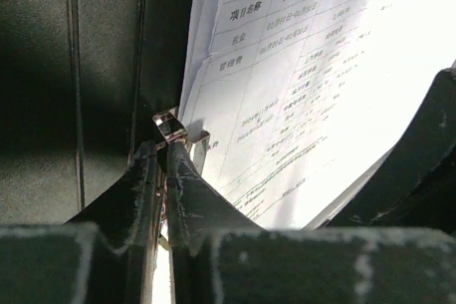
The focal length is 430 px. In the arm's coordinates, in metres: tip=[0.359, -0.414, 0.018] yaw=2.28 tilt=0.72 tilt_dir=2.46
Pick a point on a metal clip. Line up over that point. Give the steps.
Metal clip: pixel (171, 125)
Going straight down, the gripper lands at: (156, 146)
Error right in the image ≈ 0.005 m
Error up in the image ≈ 0.010 m
Image right, in the arm's axes = (cos(yaw), sin(yaw)) = (cos(2.28), sin(2.28)) = (-0.651, 0.759)
Image up, in the arm's axes = (-sin(yaw), cos(yaw)) = (-0.759, -0.651)
Move = error right * image right + error up * image up = 0.005 * (-0.651, 0.759) + 0.010 * (-0.759, -0.651) = (-0.011, -0.003) m
Target = tip + move = (0.359, -0.414) + (-0.011, -0.003) = (0.348, -0.417) m
Length of the move = sqrt((-0.011)^2 + (-0.003)^2) = 0.011 m
Lined up before the move (within 0.02 m)? 0.011 < 0.02, so yes
